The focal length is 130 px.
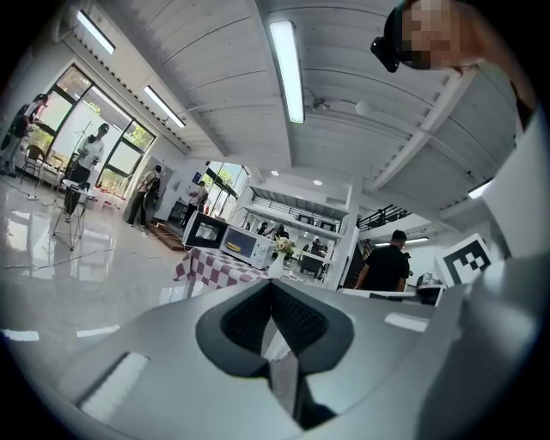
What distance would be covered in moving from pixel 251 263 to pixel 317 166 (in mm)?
2592

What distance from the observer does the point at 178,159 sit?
3.520 metres

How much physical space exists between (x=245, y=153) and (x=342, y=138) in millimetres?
2401

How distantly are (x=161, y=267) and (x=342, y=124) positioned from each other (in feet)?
11.520

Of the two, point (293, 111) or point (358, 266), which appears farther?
point (358, 266)

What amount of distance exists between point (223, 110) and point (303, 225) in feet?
8.469

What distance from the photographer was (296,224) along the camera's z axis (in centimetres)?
224.4

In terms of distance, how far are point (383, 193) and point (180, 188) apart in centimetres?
584.3

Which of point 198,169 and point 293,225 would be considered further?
point 198,169

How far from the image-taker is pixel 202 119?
7.307 feet

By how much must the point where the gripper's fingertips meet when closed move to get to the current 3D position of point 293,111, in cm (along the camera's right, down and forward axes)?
(25.1, -136.6, 120.1)

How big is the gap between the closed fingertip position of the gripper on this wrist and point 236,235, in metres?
1.030

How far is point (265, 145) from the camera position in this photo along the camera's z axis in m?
2.667

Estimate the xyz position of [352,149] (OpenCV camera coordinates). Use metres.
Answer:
(1.396, -1.188, 1.885)

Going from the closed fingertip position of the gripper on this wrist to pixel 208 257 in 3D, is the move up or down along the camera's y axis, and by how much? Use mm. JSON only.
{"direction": "down", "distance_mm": 207}

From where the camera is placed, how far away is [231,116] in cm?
205.9

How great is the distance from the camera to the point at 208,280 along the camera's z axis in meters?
0.753

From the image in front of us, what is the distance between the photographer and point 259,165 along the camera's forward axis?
309.7 cm

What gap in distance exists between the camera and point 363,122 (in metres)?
1.325

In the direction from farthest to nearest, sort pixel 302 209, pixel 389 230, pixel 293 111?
pixel 389 230, pixel 302 209, pixel 293 111

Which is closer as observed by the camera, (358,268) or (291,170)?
(291,170)

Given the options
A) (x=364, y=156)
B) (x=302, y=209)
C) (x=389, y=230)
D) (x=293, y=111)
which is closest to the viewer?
(x=293, y=111)

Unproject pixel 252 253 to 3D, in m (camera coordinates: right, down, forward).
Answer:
(-0.163, 0.290, 1.020)

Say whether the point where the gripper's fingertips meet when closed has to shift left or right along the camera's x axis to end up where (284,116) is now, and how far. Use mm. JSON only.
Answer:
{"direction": "right", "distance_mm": 175}

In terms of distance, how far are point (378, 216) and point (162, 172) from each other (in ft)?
27.655

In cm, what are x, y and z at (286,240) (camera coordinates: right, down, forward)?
(10.2, 15.9, 91.8)

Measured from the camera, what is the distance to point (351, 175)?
248.5cm
